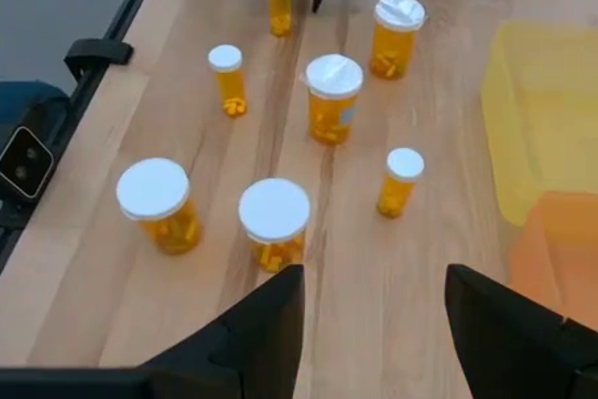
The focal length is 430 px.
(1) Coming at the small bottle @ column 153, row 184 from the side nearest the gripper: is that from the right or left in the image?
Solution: right
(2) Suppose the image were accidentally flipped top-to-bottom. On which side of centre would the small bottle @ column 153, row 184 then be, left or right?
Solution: left
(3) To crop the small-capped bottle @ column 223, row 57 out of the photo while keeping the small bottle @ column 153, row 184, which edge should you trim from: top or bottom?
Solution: top
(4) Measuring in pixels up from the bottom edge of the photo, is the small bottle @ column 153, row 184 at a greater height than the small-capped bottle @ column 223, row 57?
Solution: no
